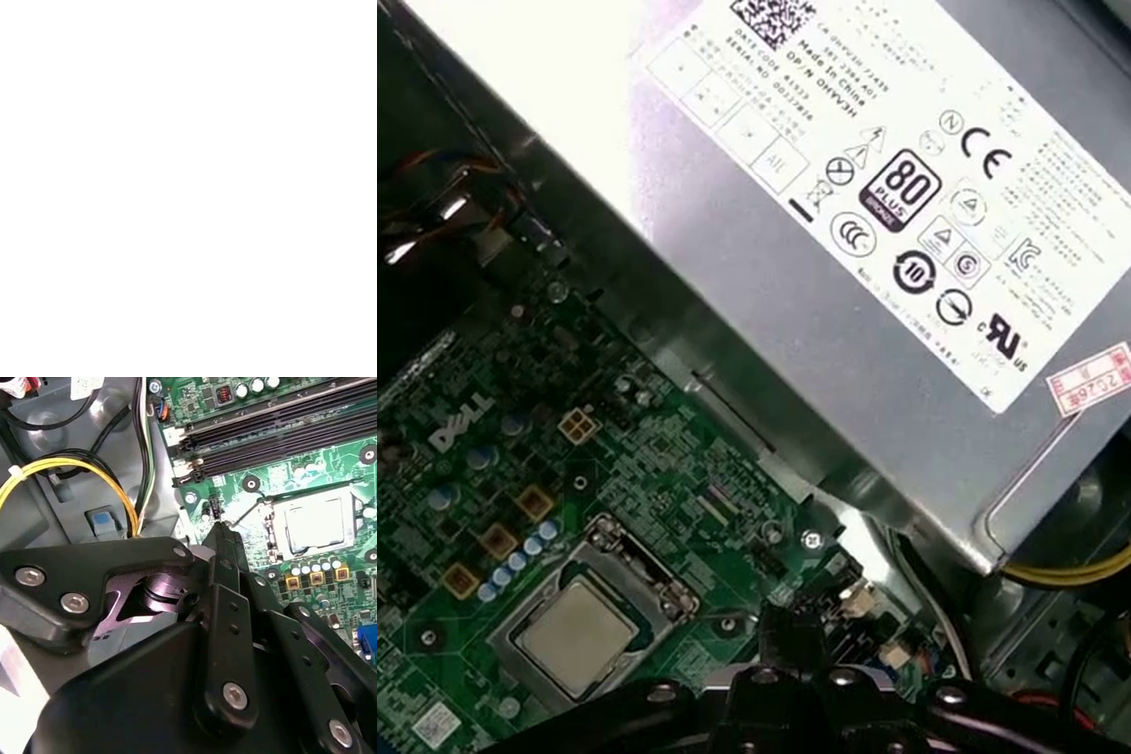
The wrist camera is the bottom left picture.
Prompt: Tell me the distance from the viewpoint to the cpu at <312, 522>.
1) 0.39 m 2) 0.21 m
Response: 2)

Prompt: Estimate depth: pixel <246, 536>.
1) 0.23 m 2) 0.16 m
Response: 1)

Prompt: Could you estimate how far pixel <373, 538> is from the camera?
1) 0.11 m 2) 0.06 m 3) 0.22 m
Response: 3)

